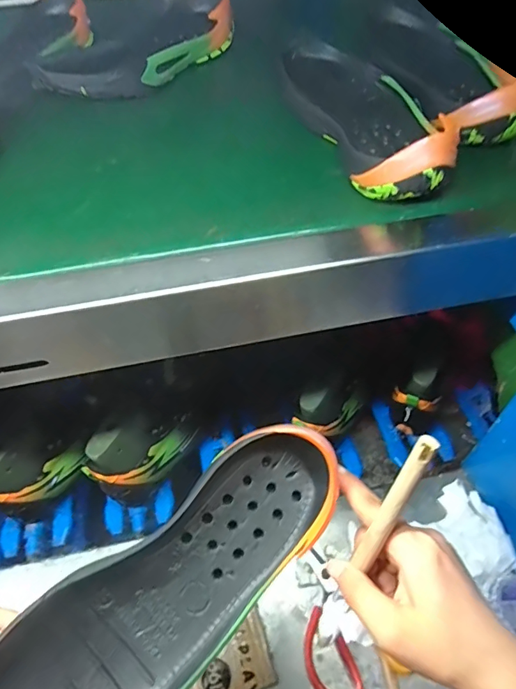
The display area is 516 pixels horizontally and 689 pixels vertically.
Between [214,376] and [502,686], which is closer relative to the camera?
[502,686]

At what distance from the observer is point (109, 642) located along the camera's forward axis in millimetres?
297

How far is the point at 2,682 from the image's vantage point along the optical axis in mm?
281

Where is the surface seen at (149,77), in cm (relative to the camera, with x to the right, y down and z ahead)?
(-12.3, -30.3, 52.9)

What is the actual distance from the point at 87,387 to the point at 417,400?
0.46 metres

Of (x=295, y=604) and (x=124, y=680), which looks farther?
(x=295, y=604)

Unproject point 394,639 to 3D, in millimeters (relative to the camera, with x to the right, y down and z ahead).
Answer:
(73, 157, 249)

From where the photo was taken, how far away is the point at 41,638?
29.1 centimetres

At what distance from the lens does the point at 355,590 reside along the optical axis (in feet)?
0.88

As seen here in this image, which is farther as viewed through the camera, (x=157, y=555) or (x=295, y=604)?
(x=295, y=604)

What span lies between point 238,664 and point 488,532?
33.2 centimetres

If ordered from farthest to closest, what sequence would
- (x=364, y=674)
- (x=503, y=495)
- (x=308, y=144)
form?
(x=503, y=495) > (x=364, y=674) > (x=308, y=144)

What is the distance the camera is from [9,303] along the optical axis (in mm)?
343

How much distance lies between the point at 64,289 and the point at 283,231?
0.18 m

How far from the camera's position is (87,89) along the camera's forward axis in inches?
19.76

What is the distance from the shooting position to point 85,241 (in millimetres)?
387

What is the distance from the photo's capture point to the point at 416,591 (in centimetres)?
25.5

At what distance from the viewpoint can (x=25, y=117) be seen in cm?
50.0

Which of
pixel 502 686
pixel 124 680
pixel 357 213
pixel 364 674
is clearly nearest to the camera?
pixel 502 686

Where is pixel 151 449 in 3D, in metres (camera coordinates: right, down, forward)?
(-0.147, 0.143, 0.641)

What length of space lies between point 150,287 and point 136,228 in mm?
77

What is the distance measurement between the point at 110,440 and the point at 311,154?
410 millimetres

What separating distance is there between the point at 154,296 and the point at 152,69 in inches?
13.14
